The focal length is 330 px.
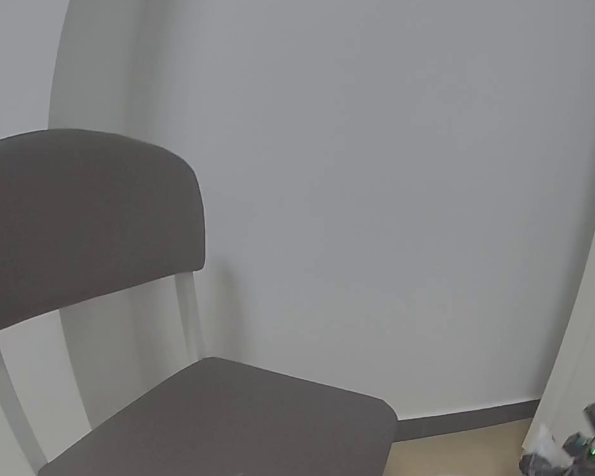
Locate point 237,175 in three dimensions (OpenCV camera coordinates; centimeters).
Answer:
(-12.7, -13.4, 73.1)

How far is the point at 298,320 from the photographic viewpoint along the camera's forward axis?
2.593 ft

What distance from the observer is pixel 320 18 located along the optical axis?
26.97 inches

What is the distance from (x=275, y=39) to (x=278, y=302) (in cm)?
57.5

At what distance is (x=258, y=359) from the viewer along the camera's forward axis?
0.801 metres

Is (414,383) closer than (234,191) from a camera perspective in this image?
No

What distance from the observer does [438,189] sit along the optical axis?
2.498 ft

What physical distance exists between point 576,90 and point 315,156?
781 millimetres

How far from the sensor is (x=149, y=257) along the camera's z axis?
0.485 m

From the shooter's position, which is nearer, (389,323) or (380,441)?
(380,441)

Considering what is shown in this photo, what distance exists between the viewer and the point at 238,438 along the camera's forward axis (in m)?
0.376

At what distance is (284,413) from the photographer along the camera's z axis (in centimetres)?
42.9

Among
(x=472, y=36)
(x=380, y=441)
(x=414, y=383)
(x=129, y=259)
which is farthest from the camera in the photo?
(x=414, y=383)

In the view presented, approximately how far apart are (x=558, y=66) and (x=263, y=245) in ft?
3.031

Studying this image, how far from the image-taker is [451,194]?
0.765 m

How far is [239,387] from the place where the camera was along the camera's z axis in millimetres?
493

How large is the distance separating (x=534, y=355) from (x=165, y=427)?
1096 millimetres

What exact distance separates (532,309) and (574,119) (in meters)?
0.603

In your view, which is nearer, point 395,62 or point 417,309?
point 395,62

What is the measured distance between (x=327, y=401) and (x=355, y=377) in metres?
0.405

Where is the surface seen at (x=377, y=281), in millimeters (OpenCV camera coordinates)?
(193, 102, 788)

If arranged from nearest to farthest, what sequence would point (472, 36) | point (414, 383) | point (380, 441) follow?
point (380, 441) < point (472, 36) < point (414, 383)

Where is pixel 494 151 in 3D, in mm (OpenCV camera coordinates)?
(481, -245, 750)
